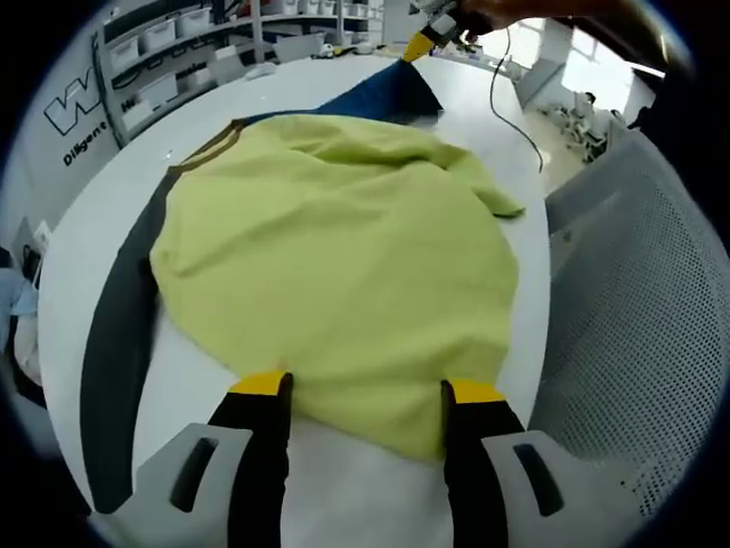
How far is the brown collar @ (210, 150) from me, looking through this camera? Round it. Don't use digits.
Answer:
Ten inches
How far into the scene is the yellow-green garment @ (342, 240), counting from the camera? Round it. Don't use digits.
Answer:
Seven inches
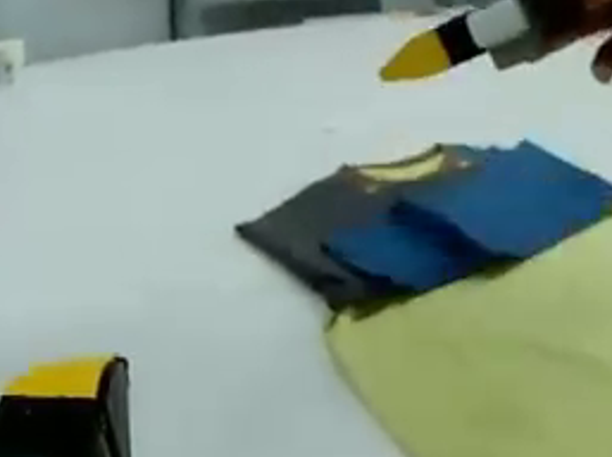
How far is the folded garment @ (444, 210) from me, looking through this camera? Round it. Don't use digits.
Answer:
Eighteen inches
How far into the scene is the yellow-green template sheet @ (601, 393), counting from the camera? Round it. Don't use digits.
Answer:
Ten inches
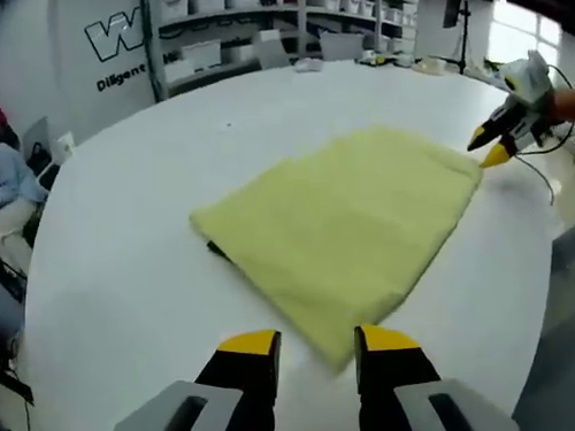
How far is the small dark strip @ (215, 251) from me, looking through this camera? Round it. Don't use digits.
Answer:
Nine inches
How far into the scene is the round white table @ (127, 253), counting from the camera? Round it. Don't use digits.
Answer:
Nine inches
